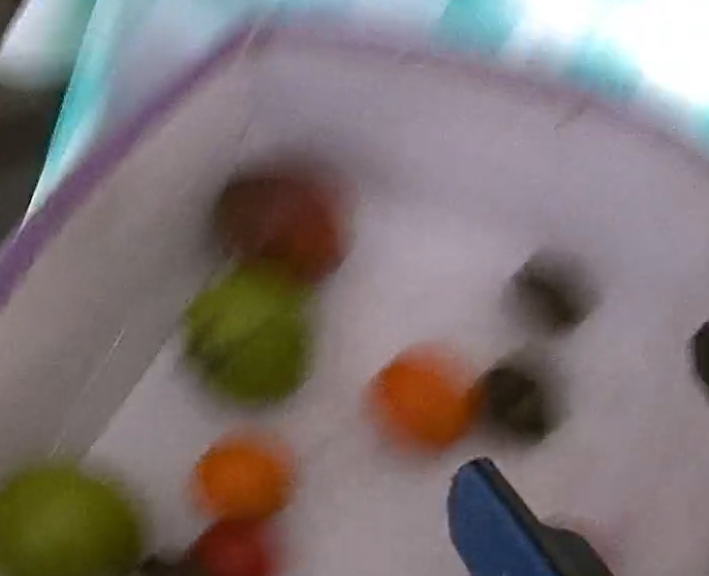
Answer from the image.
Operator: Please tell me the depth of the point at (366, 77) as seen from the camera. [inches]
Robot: 11.9 inches or so.
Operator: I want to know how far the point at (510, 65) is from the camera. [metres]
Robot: Around 0.267 metres.
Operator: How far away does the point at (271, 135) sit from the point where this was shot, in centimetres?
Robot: I'd say 33.2 centimetres.
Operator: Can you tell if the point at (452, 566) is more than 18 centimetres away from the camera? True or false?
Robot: true
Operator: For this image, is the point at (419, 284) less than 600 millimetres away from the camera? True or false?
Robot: true
